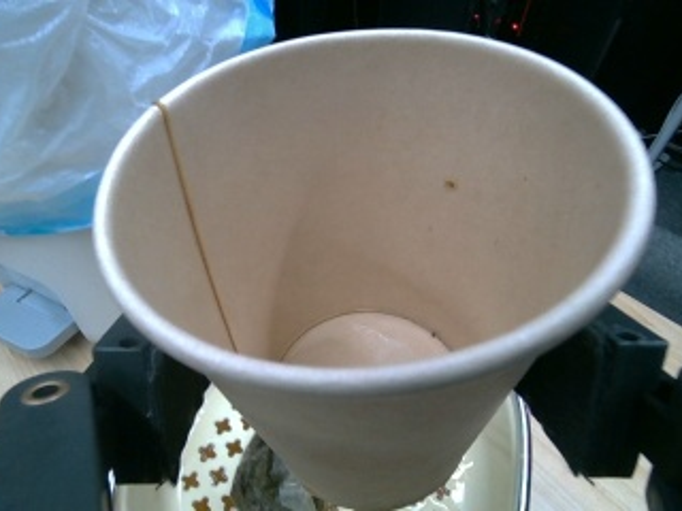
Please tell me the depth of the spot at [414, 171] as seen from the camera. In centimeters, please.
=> About 9.7 cm from the camera.
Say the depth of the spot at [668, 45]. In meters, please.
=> Somewhere near 1.634 m.
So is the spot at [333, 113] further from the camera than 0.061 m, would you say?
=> Yes.
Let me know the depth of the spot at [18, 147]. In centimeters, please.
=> The camera is 20.1 cm from the spot at [18, 147].
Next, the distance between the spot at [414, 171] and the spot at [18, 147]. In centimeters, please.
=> That's roughly 19.4 cm.
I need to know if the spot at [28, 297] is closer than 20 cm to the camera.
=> No.
